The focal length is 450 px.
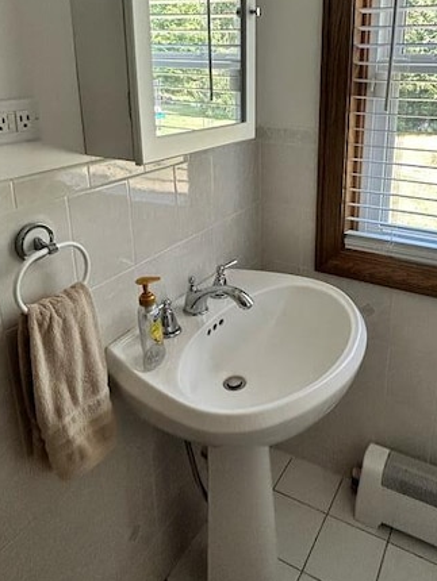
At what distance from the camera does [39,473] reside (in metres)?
1.04

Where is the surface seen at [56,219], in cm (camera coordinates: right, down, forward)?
(-30, -15, 88)

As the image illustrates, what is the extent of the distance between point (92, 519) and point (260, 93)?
1.22m

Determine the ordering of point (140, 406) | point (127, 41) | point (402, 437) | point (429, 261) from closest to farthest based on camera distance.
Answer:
point (127, 41), point (140, 406), point (429, 261), point (402, 437)

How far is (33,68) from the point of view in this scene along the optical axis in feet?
2.49

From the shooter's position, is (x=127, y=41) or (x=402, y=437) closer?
(x=127, y=41)

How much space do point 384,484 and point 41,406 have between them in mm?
1126

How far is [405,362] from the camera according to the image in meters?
1.45

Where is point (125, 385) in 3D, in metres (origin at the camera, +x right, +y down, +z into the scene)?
(-0.18, 0.18, 1.04)

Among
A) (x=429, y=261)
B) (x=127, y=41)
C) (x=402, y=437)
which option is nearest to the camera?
(x=127, y=41)

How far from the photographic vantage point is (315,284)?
1.31 meters

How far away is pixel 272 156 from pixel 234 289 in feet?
1.72

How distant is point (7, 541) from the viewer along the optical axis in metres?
1.02

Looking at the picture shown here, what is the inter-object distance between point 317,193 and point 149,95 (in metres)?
0.74

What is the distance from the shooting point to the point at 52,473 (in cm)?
106

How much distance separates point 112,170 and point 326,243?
755 mm

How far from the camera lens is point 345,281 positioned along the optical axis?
1.45 m

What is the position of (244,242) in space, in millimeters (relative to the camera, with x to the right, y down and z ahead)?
(94, -173, 1490)

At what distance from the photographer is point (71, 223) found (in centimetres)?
91

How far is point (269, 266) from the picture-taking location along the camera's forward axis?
1.61 metres

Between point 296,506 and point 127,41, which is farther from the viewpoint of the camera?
point 296,506

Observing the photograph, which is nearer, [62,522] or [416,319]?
[62,522]

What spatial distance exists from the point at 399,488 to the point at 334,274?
693 millimetres
